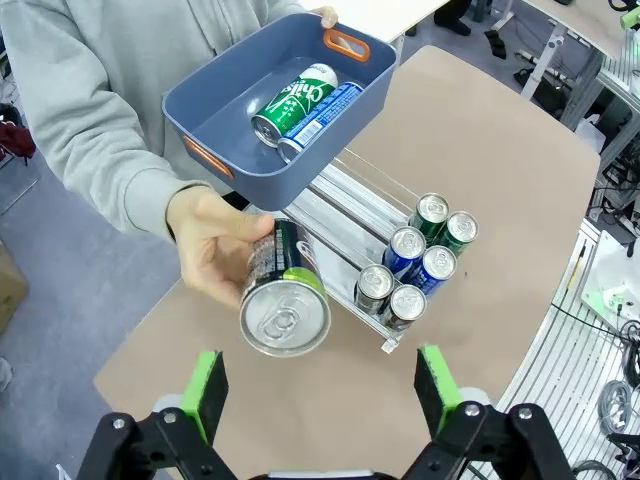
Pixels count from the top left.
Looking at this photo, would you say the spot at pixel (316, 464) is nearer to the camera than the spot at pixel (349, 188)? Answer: Yes
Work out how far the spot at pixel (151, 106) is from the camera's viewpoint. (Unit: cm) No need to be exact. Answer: 48 centimetres
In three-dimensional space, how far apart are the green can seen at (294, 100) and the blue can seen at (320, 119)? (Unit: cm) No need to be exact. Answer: 5 centimetres
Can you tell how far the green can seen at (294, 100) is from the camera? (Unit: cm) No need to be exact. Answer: 42 centimetres
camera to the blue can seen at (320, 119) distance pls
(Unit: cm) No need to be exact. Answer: 41 centimetres
